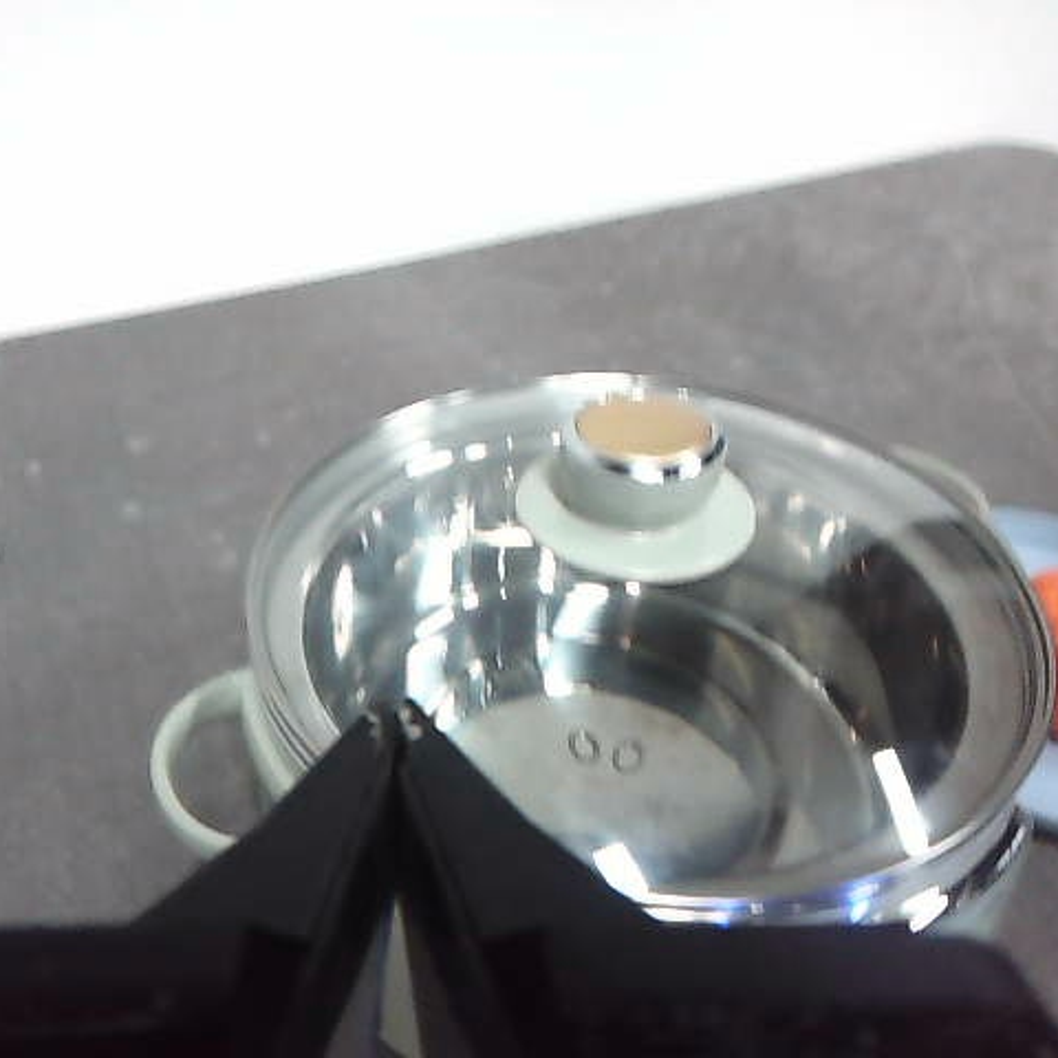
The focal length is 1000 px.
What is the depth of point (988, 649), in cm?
30.2
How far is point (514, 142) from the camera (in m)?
0.85
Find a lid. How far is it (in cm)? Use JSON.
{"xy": [732, 649], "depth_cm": 39.5}
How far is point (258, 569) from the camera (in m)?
0.33
